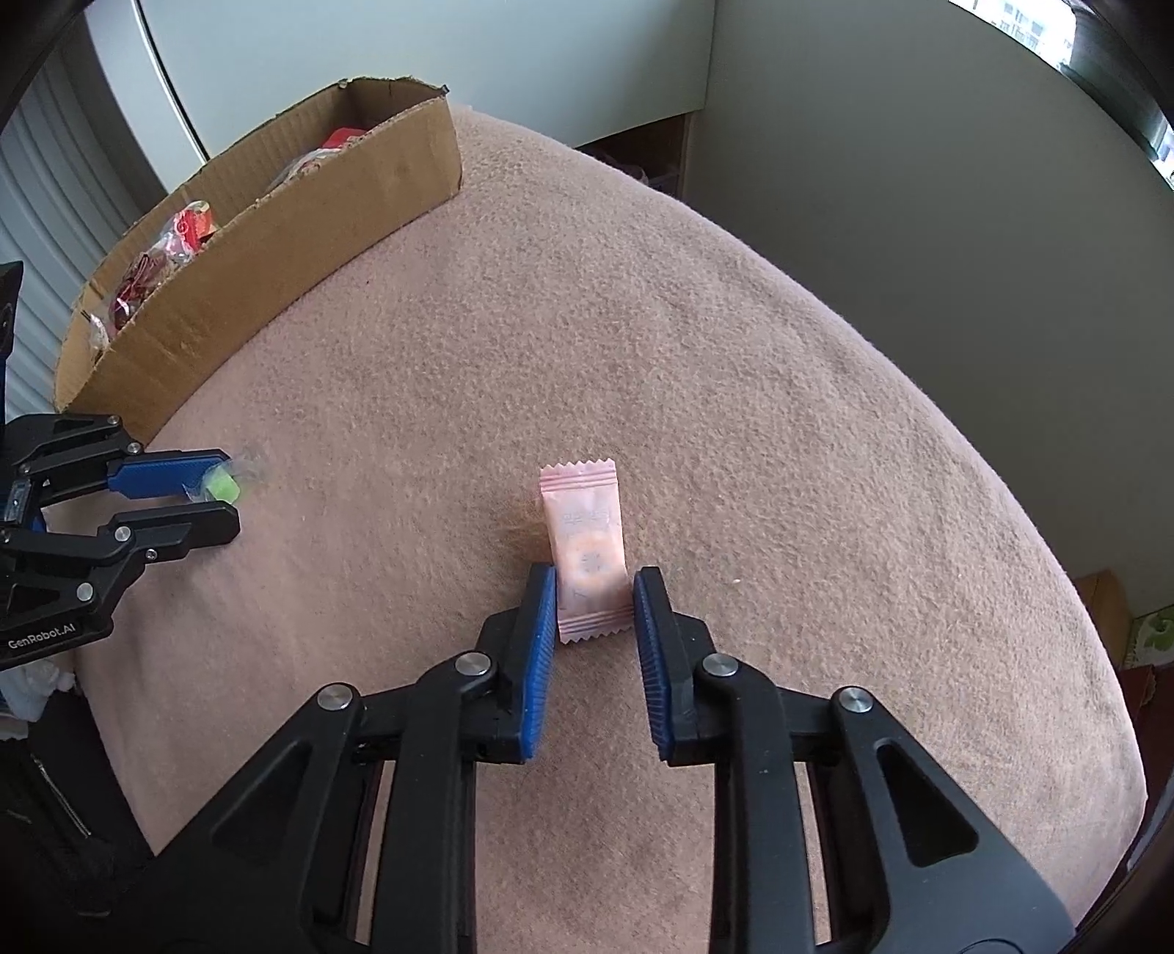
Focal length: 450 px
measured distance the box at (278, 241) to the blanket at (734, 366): 0.203 m.
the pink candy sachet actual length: 0.049 m.
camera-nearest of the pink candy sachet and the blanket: The pink candy sachet.
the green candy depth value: 0.137 m.
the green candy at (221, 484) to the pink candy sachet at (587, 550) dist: 0.148 m.
